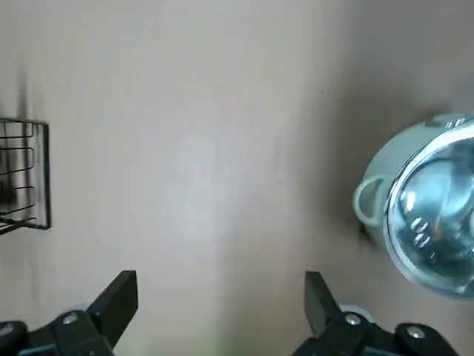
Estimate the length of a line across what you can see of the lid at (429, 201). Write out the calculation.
True span ≈ 19.4 cm
Opposite edges: (429, 143), (429, 286)
Span in the image = 286 − 143 = 143 px
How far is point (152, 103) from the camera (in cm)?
54.5
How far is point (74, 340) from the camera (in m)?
0.082
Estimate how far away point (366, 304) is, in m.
0.551
